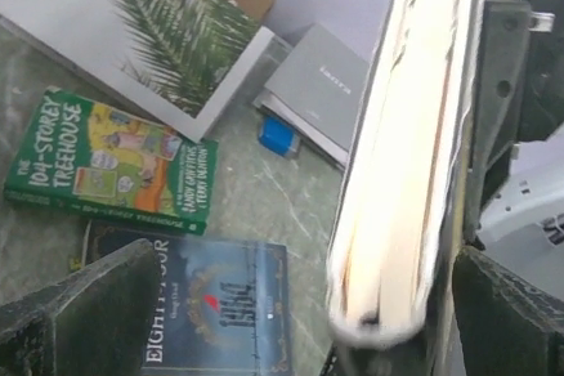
<question>If the arm swaps the places of the blue book located at [216, 352] and the green book located at [106, 165], which way does the green book located at [106, 165] travel in the image, right or left?</question>
<answer>Right.</answer>
<question>Would pushing the blue book located at [216, 352] to the left, as seen from the camera, move it toward the green book located at [106, 165]?</question>
<answer>Yes.</answer>
<question>To crop the green book located at [106, 165] out of the photo while keeping the blue book located at [216, 352], which edge should you trim from: bottom or top?</question>
<answer>Top.</answer>
